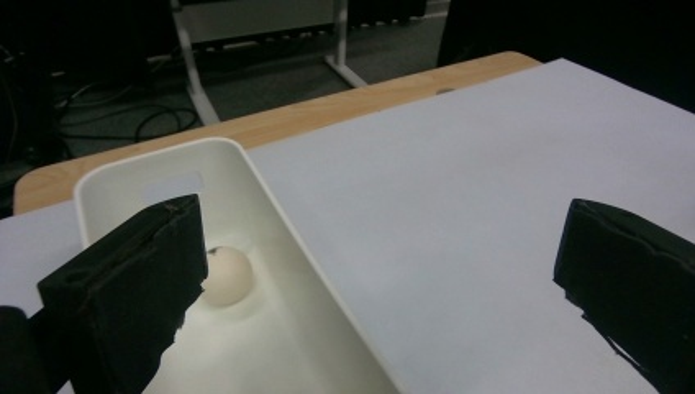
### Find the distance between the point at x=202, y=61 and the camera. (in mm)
1948 millimetres

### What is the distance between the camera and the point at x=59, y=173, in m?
0.375 metres

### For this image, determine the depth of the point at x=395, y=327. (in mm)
253 millimetres

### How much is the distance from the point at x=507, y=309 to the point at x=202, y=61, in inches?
82.2 inches

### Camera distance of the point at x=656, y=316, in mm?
64 millimetres

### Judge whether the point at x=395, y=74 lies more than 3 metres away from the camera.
nope

